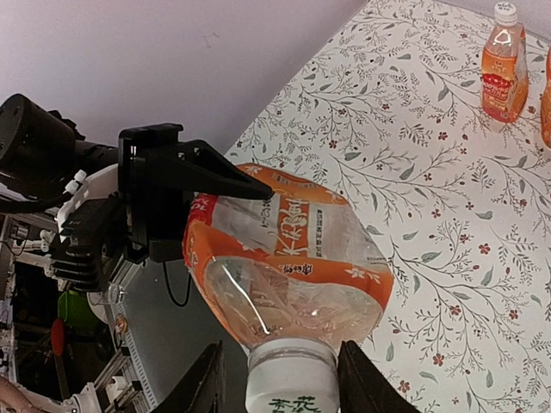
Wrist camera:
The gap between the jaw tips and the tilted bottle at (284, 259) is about 5.4 cm.
